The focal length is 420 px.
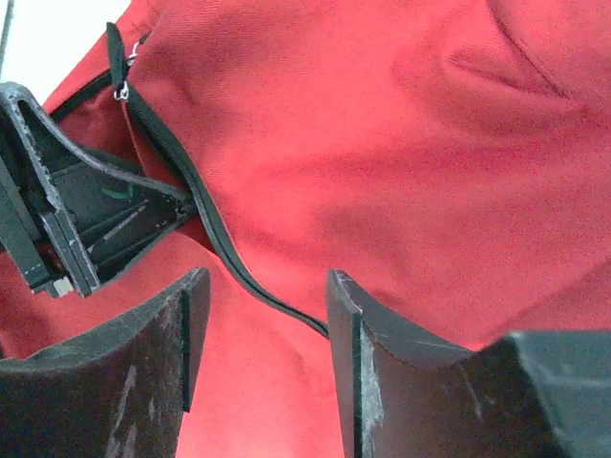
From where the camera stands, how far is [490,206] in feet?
0.577

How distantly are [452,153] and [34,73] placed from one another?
13.04 inches

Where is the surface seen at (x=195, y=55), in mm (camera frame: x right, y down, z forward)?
(-56, -88, 206)

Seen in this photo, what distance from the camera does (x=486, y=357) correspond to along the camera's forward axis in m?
0.043

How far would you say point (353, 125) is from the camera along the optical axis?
187 millimetres

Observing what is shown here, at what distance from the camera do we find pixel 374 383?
3.06 inches

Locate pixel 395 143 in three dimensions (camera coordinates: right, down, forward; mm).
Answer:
(39, -38, 184)

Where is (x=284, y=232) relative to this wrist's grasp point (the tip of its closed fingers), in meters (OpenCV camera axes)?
(0.004, -0.016, 0.052)

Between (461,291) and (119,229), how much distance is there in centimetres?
16.9

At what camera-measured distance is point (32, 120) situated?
6.52 inches

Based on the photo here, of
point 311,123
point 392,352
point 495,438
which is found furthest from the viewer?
point 311,123

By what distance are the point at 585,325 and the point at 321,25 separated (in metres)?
0.167

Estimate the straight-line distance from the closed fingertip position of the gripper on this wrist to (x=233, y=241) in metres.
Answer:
0.063

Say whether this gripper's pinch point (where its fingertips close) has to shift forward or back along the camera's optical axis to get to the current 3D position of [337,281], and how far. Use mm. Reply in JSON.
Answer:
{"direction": "back", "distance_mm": 20}

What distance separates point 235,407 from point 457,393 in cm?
21.5

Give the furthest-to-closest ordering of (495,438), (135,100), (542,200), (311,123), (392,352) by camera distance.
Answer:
(135,100)
(311,123)
(542,200)
(392,352)
(495,438)

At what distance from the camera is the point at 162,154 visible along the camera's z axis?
8.92 inches

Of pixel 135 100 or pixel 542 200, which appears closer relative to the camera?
pixel 542 200

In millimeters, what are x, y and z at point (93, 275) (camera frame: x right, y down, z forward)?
(-101, 22, 191)

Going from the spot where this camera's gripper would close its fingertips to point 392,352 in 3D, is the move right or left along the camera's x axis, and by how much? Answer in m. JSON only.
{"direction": "right", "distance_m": 0.029}

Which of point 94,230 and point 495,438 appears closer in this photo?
point 495,438

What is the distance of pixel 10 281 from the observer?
25.2cm

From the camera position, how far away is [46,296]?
0.263m

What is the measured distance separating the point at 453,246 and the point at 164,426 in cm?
13.3

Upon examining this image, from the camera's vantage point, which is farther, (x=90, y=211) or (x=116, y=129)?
(x=116, y=129)

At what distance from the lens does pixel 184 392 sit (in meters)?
0.122

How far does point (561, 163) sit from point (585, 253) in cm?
3.6
